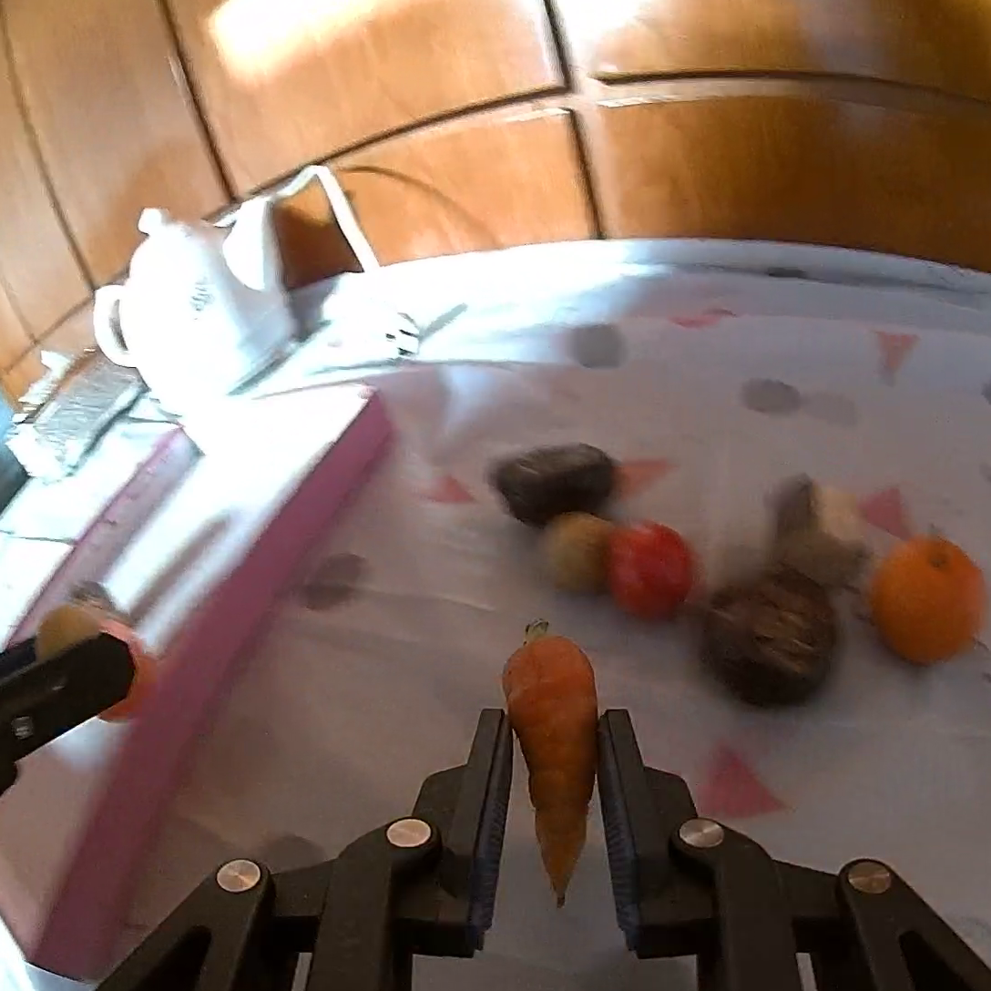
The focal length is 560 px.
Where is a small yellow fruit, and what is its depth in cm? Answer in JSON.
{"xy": [575, 551], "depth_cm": 18.0}
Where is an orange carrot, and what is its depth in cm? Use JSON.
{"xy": [556, 742], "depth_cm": 11.4}
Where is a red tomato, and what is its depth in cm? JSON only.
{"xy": [649, 567], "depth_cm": 16.9}
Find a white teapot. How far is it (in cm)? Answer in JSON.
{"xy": [201, 310], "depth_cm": 34.8}
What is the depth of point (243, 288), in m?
0.368
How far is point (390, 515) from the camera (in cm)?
23.6
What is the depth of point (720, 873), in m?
0.068
